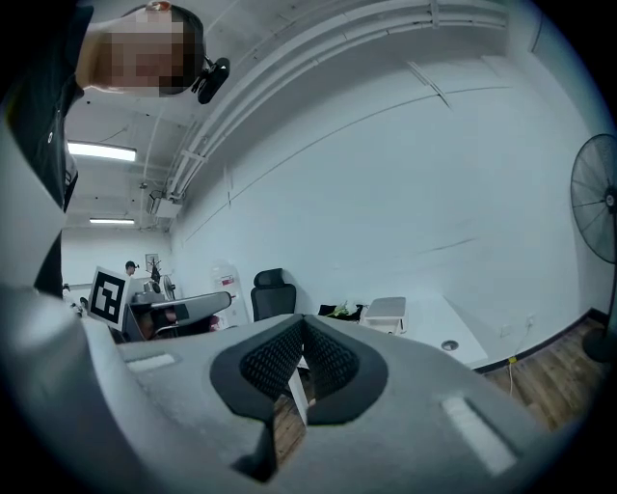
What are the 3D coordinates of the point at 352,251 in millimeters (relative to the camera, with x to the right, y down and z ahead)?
(344, 55, 1025)

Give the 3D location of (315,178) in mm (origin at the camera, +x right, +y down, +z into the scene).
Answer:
(91, -554, 1165)

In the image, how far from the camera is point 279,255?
139.1 cm

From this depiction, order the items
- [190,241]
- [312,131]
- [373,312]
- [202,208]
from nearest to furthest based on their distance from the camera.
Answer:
[373,312]
[312,131]
[202,208]
[190,241]

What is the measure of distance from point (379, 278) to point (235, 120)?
2056 mm

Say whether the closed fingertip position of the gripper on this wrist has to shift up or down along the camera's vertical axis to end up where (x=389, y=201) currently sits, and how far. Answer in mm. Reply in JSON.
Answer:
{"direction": "up", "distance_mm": 339}

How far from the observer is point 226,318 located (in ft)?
4.865

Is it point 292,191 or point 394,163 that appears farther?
point 292,191

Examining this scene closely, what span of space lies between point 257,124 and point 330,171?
4.514ft

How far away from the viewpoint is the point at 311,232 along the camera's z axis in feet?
3.924

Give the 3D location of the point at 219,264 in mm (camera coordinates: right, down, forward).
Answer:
(-1080, 267, 1678)

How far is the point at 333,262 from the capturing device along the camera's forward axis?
3.618ft

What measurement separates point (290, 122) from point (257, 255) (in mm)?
1506

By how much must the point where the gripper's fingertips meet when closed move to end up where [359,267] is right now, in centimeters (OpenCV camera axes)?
(39.5, 11.9, 89.1)

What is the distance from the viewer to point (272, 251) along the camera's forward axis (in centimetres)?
143.7

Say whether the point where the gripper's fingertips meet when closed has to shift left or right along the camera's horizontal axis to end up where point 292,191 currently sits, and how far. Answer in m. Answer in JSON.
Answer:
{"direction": "left", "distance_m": 0.106}

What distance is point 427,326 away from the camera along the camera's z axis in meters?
0.727

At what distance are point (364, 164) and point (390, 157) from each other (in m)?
0.193

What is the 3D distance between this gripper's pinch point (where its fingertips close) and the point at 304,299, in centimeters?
122.4

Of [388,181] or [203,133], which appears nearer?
[388,181]

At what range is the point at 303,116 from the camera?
1.218 meters

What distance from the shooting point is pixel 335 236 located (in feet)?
3.574

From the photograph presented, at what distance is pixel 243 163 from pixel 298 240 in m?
1.348

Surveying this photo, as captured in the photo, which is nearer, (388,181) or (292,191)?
(388,181)

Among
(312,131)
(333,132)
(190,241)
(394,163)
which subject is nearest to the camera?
(394,163)

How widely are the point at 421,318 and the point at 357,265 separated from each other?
58.7 cm

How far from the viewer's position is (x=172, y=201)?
7.926 feet
